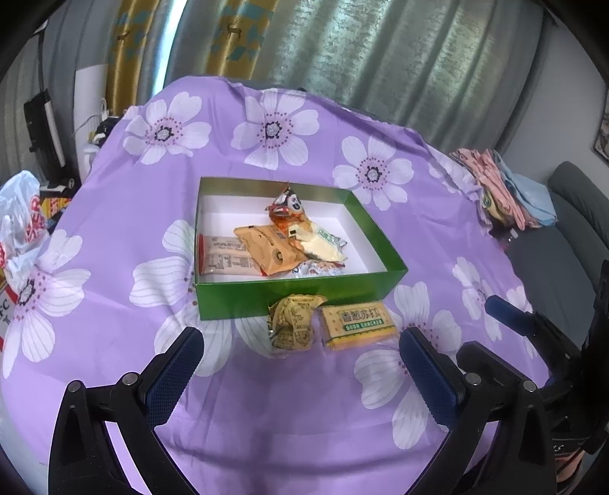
[request] How far is the surface at (x=332, y=201) from me, looking through this camera?
A: 206.3 cm B: 19.6 cm C: 43.0 cm D: 94.2 cm
[reply] C
[request] How far is the surface at (x=233, y=333) from me, looking through this camera?
A: 60.4 cm B: 94.8 cm C: 38.4 cm D: 24.5 cm
[reply] D
[request] How far is the surface at (x=388, y=125) from me, looking through this camera?
A: 52.3 cm B: 93.2 cm
[reply] A
[request] How far is the surface at (x=303, y=178) from me, looking through this camera?
A: 115.1 cm B: 27.8 cm C: 13.6 cm D: 56.5 cm
[reply] D
[request] How far is the surface at (x=416, y=286) from me, looking through this camera?
A: 20.6 cm B: 71.2 cm C: 38.3 cm D: 11.1 cm
[reply] C
[request] How far is the surface at (x=325, y=272) from me, looking through this camera?
A: 51.7 cm B: 15.4 cm C: 94.6 cm D: 28.2 cm
[reply] D
[request] What distance is the surface at (x=476, y=299) from the camera at?
A: 9.0 cm B: 94.6 cm C: 43.1 cm D: 19.7 cm
[reply] C
[request] Kindly provide the distance between the surface at (x=416, y=286) and the surface at (x=233, y=333).
A: 46.5 cm B: 31.6 cm C: 100.7 cm D: 68.4 cm
[reply] B
